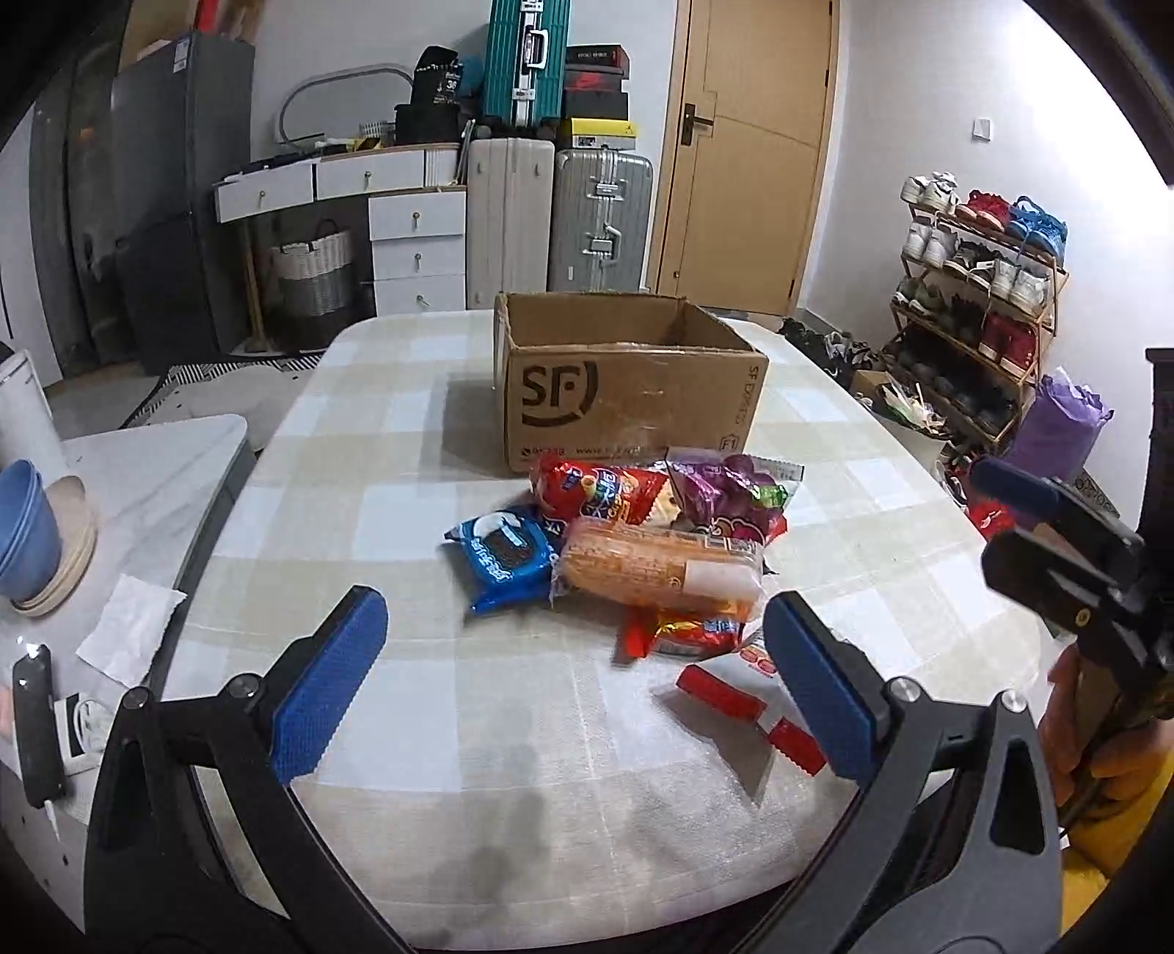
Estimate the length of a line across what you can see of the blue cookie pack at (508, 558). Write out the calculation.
Real size ~ 5.4 cm
Endpoints: (474, 571), (550, 543)
Size in pixels = sqrt((550 - 474)**2 + (571 - 543)**2) = 81 px
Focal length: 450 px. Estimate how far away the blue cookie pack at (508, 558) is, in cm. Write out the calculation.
Distance from the camera = focal length * real size / size in pixels = 450 * 5.4 / 81 = 30.0 cm
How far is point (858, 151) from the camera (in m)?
2.202
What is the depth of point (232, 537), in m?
0.294
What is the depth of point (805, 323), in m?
2.999
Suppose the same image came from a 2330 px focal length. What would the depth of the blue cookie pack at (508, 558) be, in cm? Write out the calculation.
Distance from the camera = focal length * real size / size in pixels = 2330 * 5.4 / 81 = 155.3 cm
